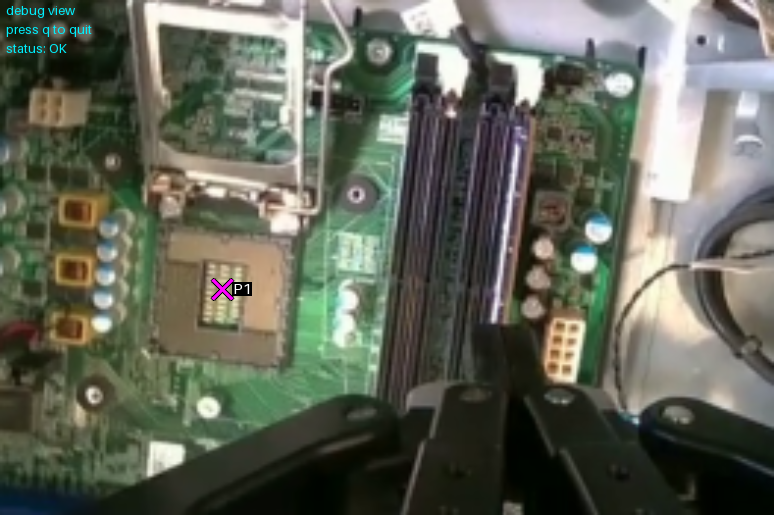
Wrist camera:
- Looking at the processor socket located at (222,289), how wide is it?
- Approx. 4.1cm
